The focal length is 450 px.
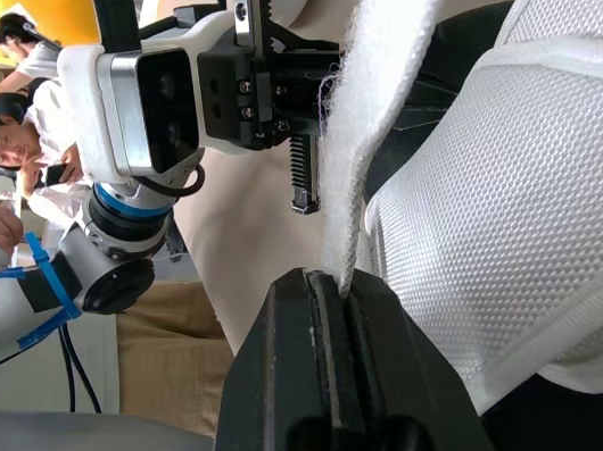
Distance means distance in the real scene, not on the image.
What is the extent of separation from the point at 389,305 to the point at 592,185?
55 millimetres

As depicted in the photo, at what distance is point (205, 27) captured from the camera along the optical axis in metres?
0.188

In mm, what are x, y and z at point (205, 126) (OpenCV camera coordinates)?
(-41, -42, 191)

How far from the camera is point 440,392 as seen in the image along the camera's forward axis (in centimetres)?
6.1

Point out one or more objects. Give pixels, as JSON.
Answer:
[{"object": "fuzzy strap", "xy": [358, 133]}]

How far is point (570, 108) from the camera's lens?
103 mm

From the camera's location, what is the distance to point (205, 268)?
38.3 cm

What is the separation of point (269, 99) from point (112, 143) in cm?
6.4

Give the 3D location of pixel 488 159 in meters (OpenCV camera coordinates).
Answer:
(0.048, -0.017, 0.117)

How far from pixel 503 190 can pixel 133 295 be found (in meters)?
0.313

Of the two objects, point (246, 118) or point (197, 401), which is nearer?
point (246, 118)

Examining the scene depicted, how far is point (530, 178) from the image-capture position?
0.106 meters

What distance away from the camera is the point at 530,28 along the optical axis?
127 mm

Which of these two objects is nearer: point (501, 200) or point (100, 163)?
point (501, 200)

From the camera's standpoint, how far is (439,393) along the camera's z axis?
0.199ft

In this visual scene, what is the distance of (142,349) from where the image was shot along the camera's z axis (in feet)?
2.453

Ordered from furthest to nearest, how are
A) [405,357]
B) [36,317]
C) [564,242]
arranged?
[36,317]
[564,242]
[405,357]

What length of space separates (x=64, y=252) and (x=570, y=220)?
13.18 inches
